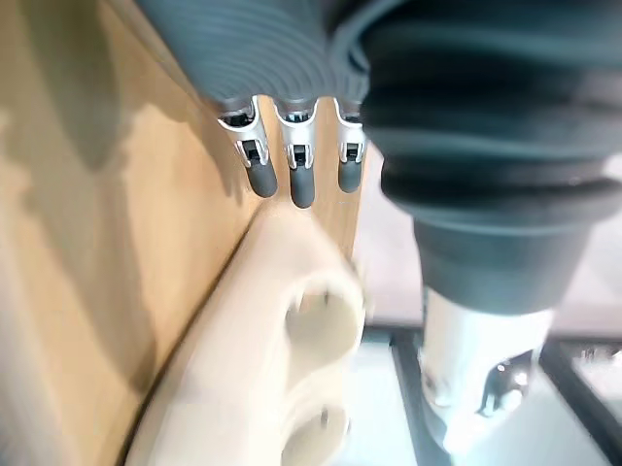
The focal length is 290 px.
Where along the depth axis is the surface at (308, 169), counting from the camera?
About 0.162 m.
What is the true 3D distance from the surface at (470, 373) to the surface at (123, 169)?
It comes to 0.095 m.
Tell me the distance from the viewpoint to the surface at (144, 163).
The depth is 0.072 m.
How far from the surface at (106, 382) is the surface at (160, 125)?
Around 0.061 m.
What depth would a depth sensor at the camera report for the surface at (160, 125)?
Roughly 0.076 m from the viewpoint.
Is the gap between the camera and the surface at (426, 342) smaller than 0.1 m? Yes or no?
yes
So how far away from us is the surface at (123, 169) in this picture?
Around 0.066 m.
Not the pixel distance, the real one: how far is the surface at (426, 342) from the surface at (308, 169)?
Estimated: 0.112 m.
